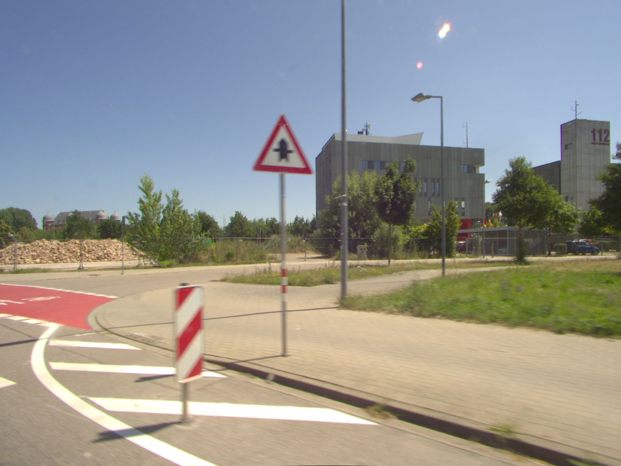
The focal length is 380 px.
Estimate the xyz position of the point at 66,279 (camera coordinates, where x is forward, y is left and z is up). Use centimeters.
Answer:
(1891, 1174, -218)

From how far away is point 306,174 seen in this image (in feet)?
16.3

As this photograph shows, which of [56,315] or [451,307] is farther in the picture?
[56,315]

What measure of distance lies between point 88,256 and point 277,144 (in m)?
42.2

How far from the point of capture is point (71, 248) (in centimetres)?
4012

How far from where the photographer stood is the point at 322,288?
13.0 m

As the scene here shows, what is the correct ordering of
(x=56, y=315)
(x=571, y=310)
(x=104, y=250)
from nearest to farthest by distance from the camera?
(x=571, y=310)
(x=56, y=315)
(x=104, y=250)

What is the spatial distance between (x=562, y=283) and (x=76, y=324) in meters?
13.8

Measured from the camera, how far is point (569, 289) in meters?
10.3

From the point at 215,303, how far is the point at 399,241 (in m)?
29.1

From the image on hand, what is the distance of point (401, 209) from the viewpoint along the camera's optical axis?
22356 mm

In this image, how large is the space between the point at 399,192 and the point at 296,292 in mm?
14489

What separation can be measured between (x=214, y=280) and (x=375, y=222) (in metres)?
22.9

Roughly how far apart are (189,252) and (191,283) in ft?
44.0

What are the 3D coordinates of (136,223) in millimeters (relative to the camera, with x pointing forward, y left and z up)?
(27655, 12293, 663)

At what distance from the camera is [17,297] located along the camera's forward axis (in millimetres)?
11999

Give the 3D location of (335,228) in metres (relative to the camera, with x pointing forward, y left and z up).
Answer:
(38.65, -2.63, 0.39)

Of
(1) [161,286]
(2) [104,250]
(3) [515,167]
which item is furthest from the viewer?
(2) [104,250]

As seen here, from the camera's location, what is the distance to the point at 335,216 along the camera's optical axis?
126 ft

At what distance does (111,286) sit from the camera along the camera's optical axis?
599 inches

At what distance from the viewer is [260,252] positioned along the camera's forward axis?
32.9 metres

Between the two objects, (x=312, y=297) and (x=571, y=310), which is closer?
(x=571, y=310)

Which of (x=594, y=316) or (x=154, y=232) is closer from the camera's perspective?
(x=594, y=316)
